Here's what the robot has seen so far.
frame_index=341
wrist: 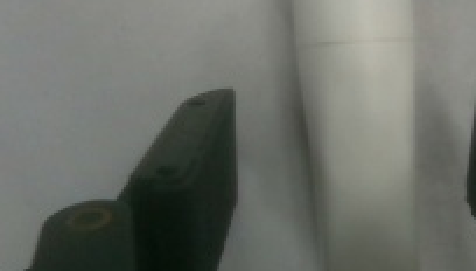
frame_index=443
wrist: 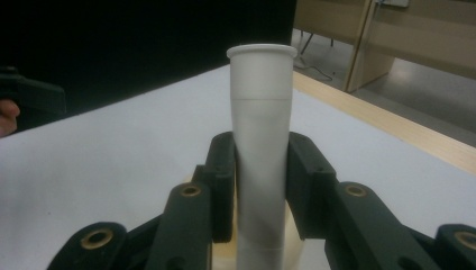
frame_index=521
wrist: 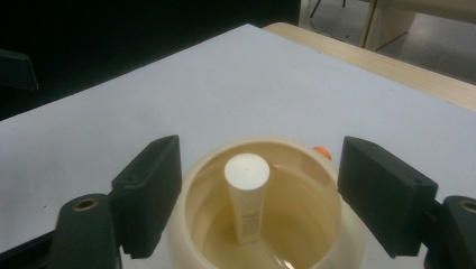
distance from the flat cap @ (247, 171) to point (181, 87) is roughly 11 inches
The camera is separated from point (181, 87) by 15 inches.
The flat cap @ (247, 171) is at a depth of 6 inches.
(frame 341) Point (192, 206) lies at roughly 3 inches from the camera.
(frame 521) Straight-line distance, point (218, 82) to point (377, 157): 13 inches.
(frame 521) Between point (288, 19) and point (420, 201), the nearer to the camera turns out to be point (420, 201).
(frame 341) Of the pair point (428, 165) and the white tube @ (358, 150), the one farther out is point (428, 165).
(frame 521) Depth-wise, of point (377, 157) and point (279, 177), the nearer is point (377, 157).
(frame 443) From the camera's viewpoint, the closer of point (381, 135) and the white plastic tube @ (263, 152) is the white plastic tube @ (263, 152).
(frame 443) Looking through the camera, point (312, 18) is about 68 inches away.
